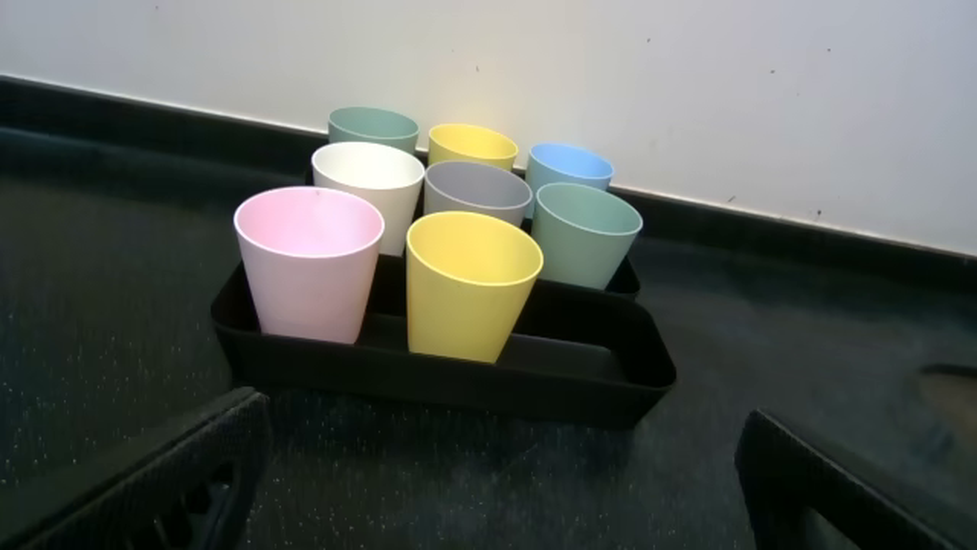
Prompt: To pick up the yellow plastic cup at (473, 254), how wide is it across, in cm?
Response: roughly 7 cm

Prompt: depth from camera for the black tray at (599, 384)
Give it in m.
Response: roughly 0.27 m

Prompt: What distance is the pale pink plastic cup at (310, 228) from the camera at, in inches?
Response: roughly 12 in

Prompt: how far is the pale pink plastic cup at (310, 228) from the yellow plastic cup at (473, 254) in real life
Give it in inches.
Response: roughly 4 in

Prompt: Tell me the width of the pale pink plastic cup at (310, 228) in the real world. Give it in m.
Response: roughly 0.07 m

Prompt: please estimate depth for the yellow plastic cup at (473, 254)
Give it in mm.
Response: roughly 311 mm

